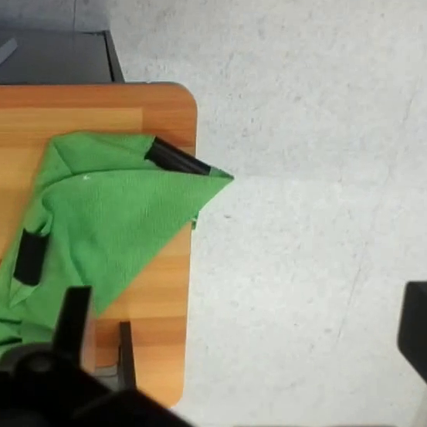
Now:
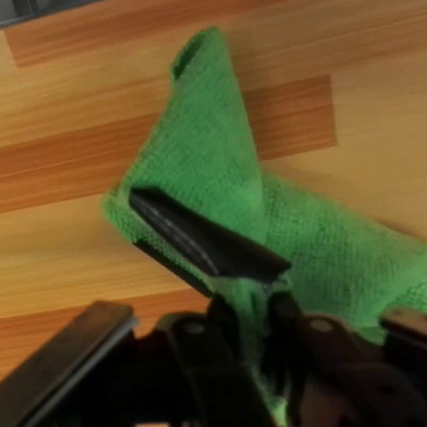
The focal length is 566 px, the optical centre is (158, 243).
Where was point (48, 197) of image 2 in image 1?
out of view
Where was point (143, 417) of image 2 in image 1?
on the gripper
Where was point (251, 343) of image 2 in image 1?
on the gripper
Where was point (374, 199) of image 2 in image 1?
out of view
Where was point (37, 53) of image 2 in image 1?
out of view
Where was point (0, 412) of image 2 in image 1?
on the gripper
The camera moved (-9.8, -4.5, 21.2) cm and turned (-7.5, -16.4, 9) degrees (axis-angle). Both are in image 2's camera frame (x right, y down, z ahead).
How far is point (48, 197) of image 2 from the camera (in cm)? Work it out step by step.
Match in image 1: out of view, so can't triangulate
Depth ≈ 25.2 cm
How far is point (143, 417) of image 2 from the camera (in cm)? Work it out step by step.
Match in image 1: it moves with the camera, so can't triangulate
Depth ≈ 12.3 cm
